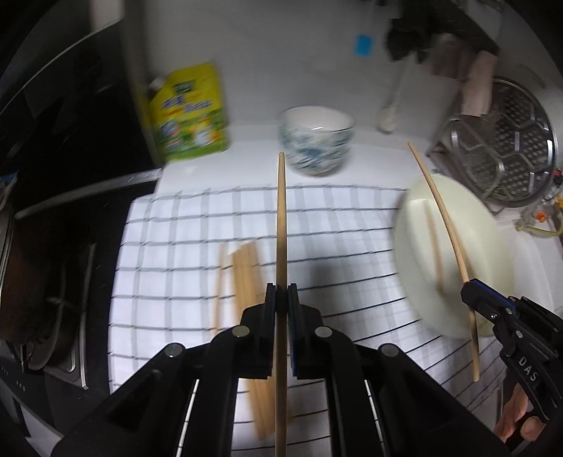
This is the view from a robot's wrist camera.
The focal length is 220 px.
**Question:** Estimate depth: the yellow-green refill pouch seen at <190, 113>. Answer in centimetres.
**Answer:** 31.8

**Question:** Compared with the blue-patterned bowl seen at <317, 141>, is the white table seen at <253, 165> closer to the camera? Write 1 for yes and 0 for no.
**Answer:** 0

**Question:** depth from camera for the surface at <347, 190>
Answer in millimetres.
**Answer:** 342

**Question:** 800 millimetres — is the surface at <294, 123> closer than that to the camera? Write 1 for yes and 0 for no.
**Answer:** 1

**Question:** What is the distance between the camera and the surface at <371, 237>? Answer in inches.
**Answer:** 12.5

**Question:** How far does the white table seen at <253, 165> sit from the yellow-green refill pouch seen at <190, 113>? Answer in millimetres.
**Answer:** 158

